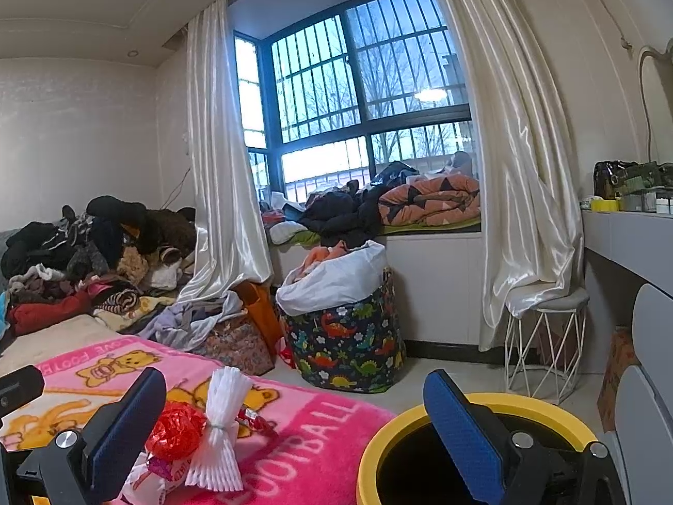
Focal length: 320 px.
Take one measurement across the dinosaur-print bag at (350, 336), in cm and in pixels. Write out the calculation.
True size ~ 49.5 cm
Opposite edges: (292, 347), (399, 327)
Apparent size = sqrt((399 - 292)**2 + (347 - 327)**2) = 109 px
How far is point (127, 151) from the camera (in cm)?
235.1
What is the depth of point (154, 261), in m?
1.77
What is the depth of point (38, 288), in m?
1.29
